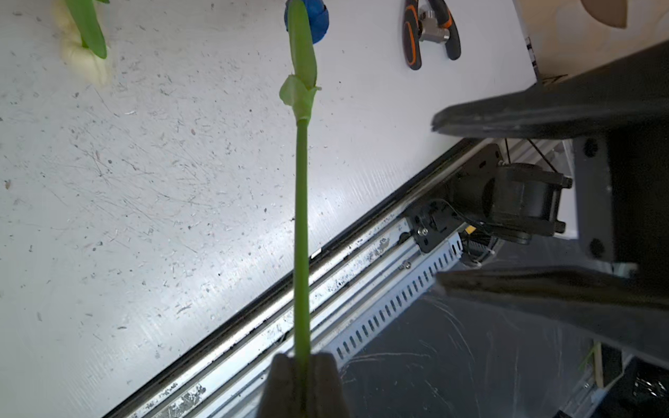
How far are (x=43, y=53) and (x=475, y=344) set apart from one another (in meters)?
0.660

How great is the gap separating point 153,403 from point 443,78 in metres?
0.526

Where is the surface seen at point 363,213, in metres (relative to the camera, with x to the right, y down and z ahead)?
(0.036, 0.003, 0.480)

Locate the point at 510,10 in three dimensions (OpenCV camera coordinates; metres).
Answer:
(0.277, -0.298, 0.564)

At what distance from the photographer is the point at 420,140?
1.673 ft

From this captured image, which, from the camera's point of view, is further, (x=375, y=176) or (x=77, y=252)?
(x=375, y=176)

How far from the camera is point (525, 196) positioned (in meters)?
0.424

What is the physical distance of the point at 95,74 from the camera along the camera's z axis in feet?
1.031

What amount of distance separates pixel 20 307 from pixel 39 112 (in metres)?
0.170

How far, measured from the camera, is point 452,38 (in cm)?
49.2

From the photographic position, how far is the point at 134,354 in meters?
0.367

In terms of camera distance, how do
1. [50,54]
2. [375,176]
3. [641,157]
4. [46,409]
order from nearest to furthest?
[641,157]
[50,54]
[46,409]
[375,176]

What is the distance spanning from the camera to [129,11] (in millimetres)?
319

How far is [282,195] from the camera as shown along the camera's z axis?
42.2 cm

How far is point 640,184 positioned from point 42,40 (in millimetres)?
434

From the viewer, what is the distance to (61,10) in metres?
0.293

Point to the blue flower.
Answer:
(316, 18)

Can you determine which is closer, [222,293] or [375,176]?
[222,293]
